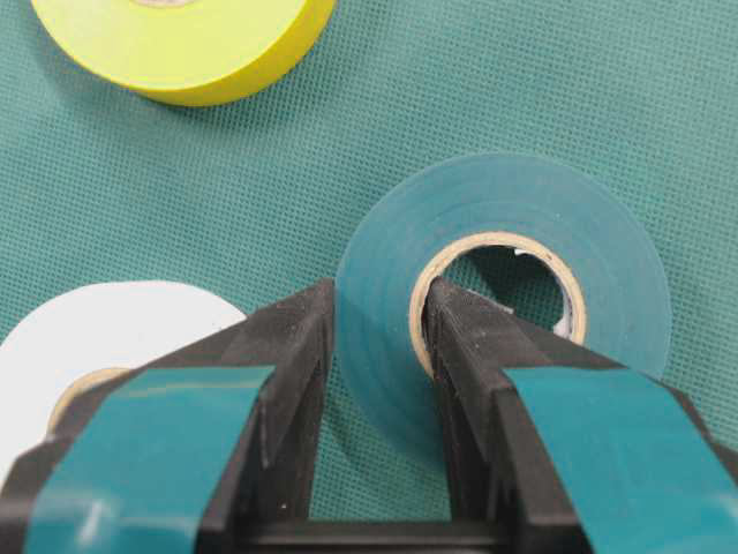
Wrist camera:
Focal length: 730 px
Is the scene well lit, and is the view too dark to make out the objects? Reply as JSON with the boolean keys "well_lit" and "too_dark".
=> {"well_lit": true, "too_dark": false}
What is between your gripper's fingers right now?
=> The side of a blue-teal roll of tape is between my fingers, with one finger in its central hole.
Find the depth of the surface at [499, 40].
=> 6.7 inches
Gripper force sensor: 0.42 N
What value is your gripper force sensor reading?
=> My gripper force sensor reads 0.42 N.
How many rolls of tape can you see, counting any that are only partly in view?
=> I can see three rolls of tape.
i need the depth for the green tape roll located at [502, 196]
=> 5.9 inches
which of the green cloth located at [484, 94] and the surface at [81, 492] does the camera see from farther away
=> The green cloth located at [484, 94]
